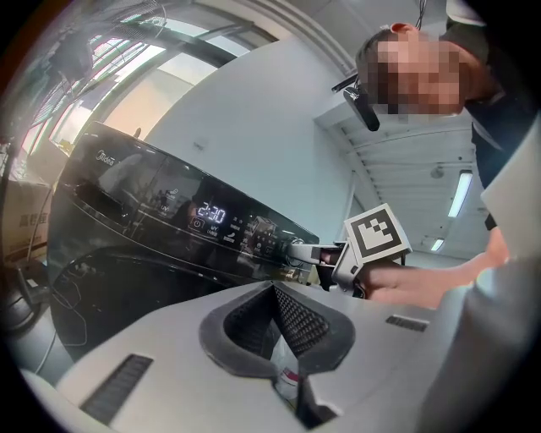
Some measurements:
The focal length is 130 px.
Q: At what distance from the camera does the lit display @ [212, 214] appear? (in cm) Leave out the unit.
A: 18.7
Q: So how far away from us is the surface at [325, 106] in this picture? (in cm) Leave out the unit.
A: 125.7
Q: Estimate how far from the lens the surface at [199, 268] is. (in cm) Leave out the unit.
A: 15.8
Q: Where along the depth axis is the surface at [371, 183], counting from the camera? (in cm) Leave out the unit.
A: 216.7
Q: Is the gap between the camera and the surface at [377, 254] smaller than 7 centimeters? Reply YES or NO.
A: NO
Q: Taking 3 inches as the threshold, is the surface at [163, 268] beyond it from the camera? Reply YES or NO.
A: YES
